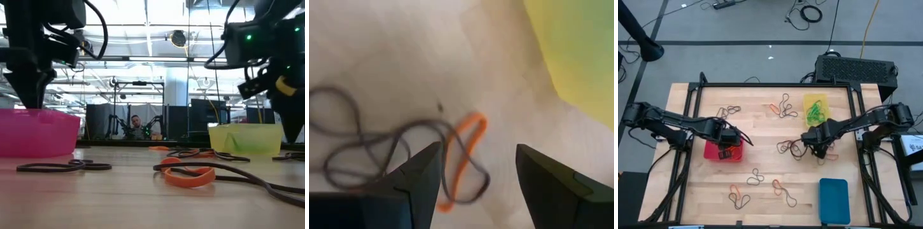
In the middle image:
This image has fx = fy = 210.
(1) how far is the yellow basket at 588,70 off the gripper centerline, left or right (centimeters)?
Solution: Around 5.4 centimetres right.
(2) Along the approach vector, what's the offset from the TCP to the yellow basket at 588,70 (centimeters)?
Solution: 1.1 centimetres along the approach axis.
